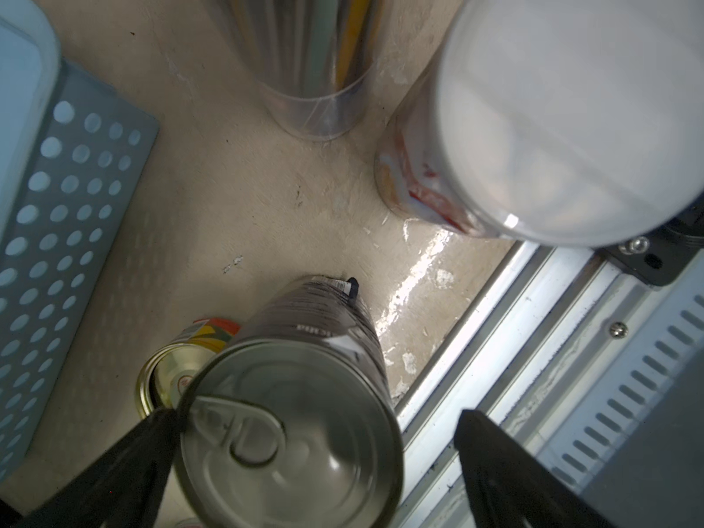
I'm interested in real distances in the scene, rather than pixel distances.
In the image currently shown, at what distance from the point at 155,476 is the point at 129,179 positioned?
0.14m

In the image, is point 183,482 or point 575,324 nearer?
point 183,482

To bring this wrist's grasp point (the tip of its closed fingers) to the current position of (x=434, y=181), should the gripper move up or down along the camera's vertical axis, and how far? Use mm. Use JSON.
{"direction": "up", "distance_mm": 69}

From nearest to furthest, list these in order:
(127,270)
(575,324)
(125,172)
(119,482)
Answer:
(119,482) → (125,172) → (127,270) → (575,324)

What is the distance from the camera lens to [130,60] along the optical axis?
6.20 inches

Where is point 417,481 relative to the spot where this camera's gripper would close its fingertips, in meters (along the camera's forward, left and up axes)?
(0.116, -0.054, -0.092)

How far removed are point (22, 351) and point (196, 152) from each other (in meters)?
0.14

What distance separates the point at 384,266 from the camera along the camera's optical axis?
0.615 feet

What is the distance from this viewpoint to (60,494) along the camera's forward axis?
57 millimetres

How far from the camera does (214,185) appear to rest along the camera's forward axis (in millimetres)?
172

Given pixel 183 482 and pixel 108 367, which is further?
pixel 108 367

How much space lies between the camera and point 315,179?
176 mm

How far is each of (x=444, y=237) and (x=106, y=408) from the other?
0.25 metres

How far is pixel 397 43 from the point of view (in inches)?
6.60

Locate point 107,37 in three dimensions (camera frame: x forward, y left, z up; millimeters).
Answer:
(154, 142, 124)

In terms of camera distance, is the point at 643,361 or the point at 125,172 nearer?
the point at 125,172

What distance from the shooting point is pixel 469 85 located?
62 mm

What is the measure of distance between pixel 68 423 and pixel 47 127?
0.20 m

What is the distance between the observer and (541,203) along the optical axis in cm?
6.5

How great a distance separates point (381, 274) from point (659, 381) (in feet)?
0.61

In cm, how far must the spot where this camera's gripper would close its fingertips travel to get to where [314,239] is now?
10.7

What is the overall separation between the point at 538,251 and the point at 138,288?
9.95 inches

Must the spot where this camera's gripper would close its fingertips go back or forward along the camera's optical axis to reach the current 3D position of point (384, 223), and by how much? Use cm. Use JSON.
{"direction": "forward", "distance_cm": 8.7}

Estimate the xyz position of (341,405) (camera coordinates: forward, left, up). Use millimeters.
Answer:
(80, 3, -35)

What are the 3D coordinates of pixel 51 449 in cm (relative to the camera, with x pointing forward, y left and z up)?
(19.2, 21.5, -12.5)

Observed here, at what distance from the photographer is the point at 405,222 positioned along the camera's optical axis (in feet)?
0.60

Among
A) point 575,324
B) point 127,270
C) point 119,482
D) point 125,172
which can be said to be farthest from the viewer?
point 575,324
